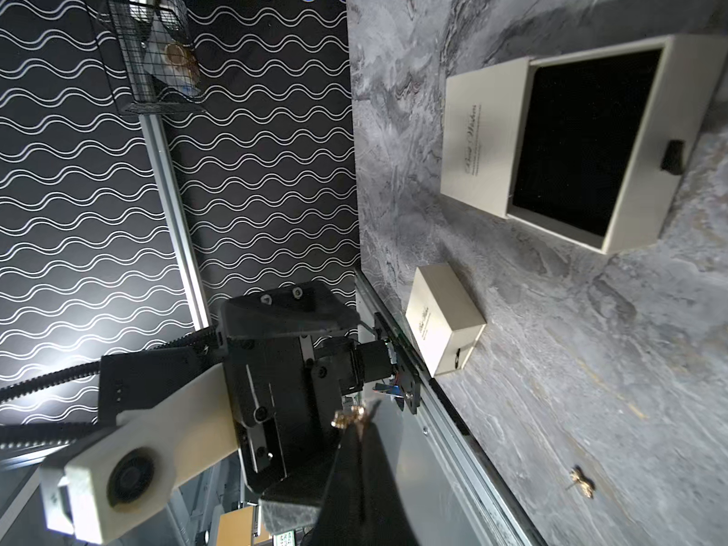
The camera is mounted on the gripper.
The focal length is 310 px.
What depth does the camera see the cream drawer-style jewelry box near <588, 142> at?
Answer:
around 14.2 centimeters
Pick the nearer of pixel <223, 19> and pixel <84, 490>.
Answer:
pixel <84, 490>
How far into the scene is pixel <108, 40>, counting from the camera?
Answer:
around 52.4 centimeters
